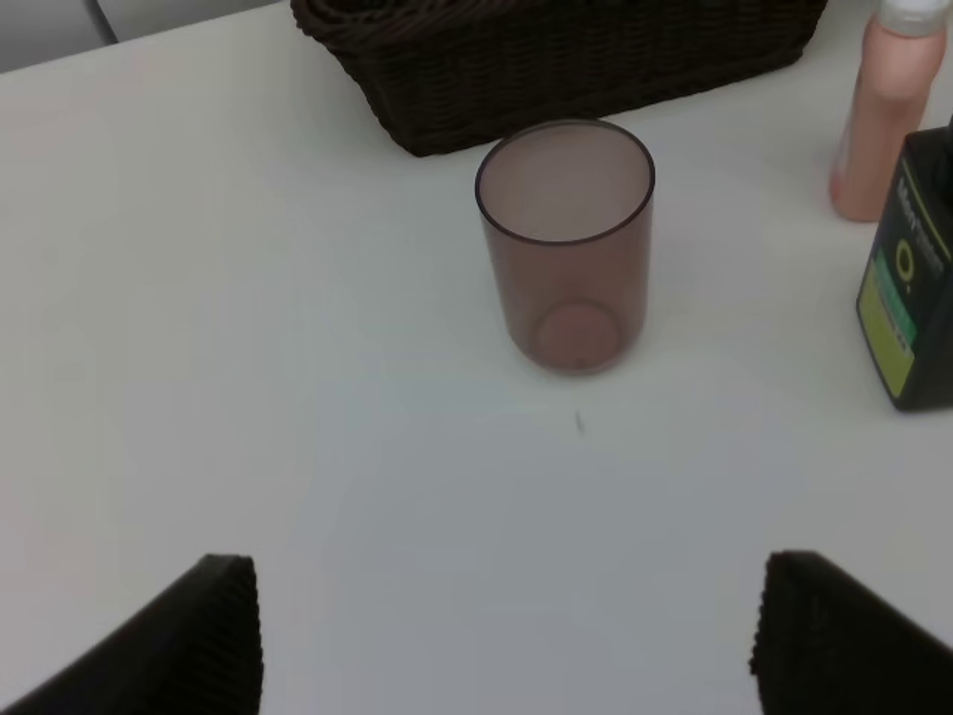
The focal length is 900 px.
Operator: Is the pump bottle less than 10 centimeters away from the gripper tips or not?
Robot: No
